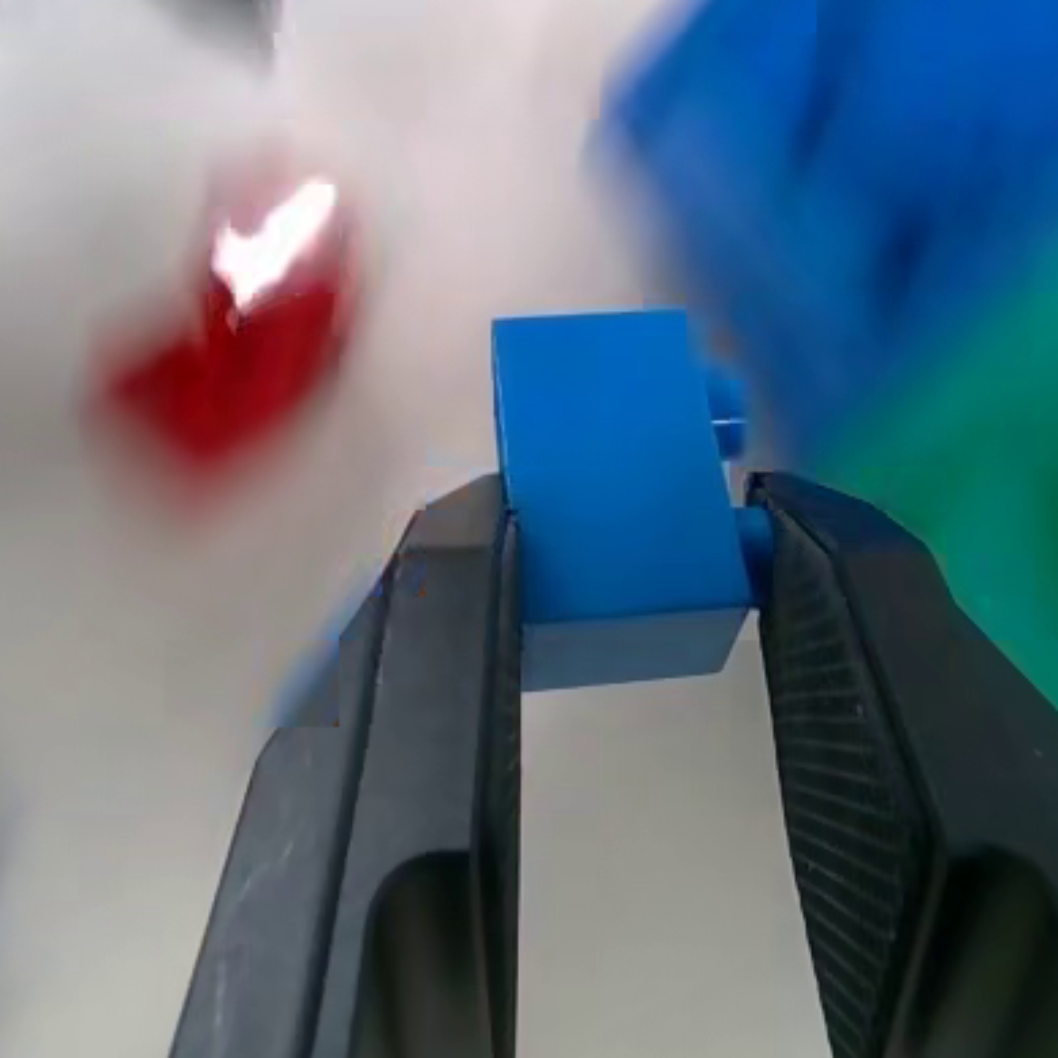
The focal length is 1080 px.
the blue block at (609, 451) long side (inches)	1.4
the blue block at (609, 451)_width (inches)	0.8
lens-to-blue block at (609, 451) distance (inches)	3.9
